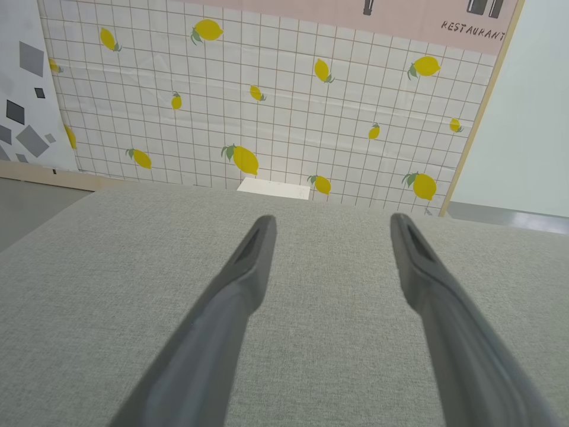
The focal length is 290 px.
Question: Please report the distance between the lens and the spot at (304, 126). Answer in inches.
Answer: 32.7 inches.

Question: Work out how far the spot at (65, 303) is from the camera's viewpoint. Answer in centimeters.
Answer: 25.6 centimeters.

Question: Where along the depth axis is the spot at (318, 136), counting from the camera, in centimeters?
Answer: 84.2 centimeters.

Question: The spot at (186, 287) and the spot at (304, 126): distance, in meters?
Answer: 0.659 meters.

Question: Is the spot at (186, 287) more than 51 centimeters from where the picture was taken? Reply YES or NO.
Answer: NO.

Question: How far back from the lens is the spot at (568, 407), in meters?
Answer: 0.184 meters.

